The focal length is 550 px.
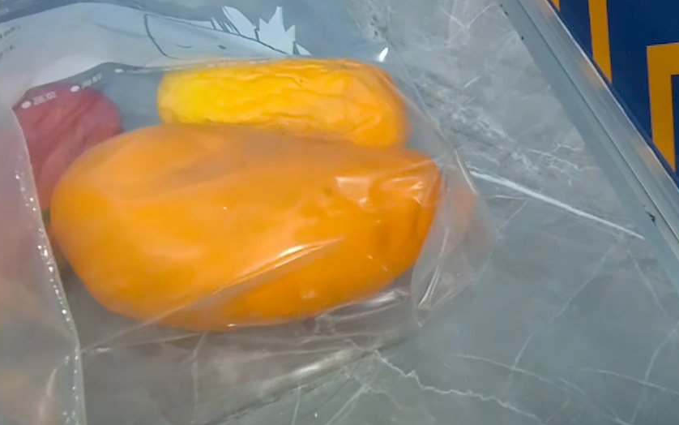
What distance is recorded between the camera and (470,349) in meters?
0.237

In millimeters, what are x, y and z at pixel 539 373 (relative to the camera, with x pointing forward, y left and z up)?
(231, -89, -67)

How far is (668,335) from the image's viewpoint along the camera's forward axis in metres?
0.241

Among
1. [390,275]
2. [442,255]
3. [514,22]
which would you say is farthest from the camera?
[514,22]

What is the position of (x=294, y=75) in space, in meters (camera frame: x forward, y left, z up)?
(0.257, 0.019, 0.058)

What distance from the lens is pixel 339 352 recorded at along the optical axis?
236mm

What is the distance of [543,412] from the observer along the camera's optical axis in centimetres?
22.3

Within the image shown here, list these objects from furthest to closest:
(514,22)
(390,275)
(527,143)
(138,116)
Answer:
(514,22), (527,143), (138,116), (390,275)

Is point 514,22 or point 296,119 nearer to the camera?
point 296,119

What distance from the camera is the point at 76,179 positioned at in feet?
0.680

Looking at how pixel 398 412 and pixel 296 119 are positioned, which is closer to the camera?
pixel 398 412

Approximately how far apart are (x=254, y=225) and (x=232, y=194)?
0.044 ft

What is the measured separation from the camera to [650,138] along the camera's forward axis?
1.207ft

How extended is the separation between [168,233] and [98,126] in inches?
2.75

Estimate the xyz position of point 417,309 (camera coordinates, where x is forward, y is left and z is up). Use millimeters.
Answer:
(247, -37, -42)

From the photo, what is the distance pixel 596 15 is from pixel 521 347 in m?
0.280

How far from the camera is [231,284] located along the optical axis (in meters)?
0.194

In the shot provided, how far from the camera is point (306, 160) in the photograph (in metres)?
0.208

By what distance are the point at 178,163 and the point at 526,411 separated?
0.167 metres

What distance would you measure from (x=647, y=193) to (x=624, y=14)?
0.464 feet

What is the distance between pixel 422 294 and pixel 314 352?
0.182 ft

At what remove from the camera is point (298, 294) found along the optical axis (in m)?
0.202

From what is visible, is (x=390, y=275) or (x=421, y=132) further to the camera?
(x=421, y=132)
